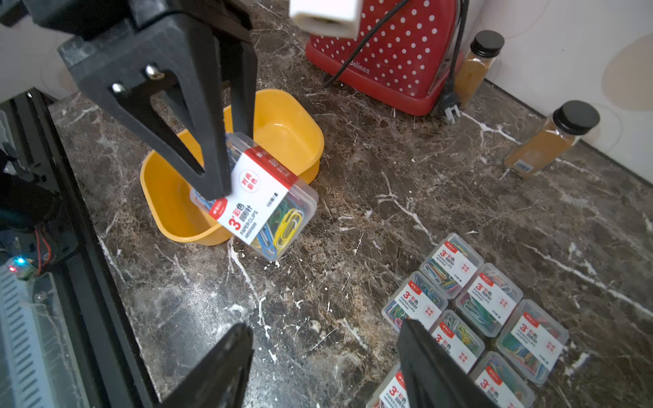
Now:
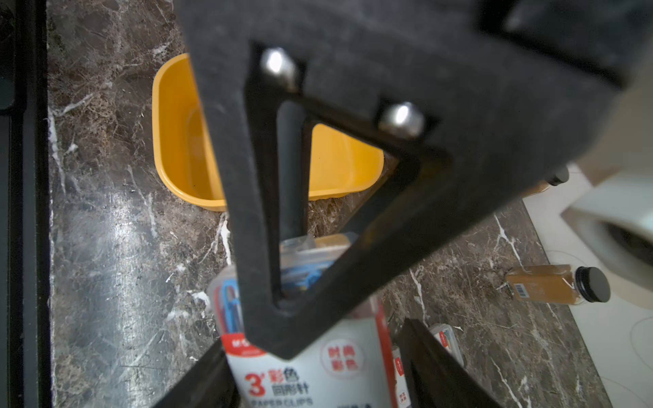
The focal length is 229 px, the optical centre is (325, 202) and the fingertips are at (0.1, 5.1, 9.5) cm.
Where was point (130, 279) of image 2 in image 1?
[183, 318]
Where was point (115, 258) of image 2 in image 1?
[169, 309]
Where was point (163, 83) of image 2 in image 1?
[147, 174]
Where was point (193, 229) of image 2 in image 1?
[212, 264]
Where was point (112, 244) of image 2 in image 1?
[164, 300]
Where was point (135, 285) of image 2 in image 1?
[188, 321]
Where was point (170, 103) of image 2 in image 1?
[157, 187]
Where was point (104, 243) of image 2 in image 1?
[159, 302]
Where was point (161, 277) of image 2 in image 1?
[202, 308]
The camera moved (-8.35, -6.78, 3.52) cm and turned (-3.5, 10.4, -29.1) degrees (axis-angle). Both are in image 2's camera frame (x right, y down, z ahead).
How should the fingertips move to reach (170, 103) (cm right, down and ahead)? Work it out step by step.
Match in image 1: (157, 187)
Lens distortion: small
Corrected for the turn = (157, 187) rotated by (3.5, -10.4, 29.1) degrees = (120, 63)
Shift in x = 120 - 170 = -50 px
Pixels from centre = 120 - 325 = -205 px
Depth = (focal length * move right - pixels from centre * move ahead) / shift = (229 * (-8.35) - (-205) * 3.52) / (-50) = (-1912.15 - (-721.6)) / (-50) = -1190.55 / (-50) = 23.8 cm
Right of the camera ≈ -16.2 cm
Down from the camera ≈ -9.7 cm
From the fingertips = (right, down, depth) - fingertips = (-16.2, -9.7, 23.8) - (0.1, 5.1, 9.5) = (-16.3, -14.8, 14.3) cm
Is that point where the fingertips would close? no
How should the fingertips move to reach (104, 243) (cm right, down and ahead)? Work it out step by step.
Match in image 1: (159, 302)
Lens distortion: small, but non-square pixels can throw off triangulation
Depth ≈ 23.0 cm
Right of the camera ≈ -22.3 cm
Down from the camera ≈ 3.8 cm
From the fingertips = (right, down, depth) - fingertips = (-22.3, 3.8, 23.0) - (0.1, 5.1, 9.5) = (-22.4, -1.3, 13.5) cm
Is that point where the fingertips would close? no
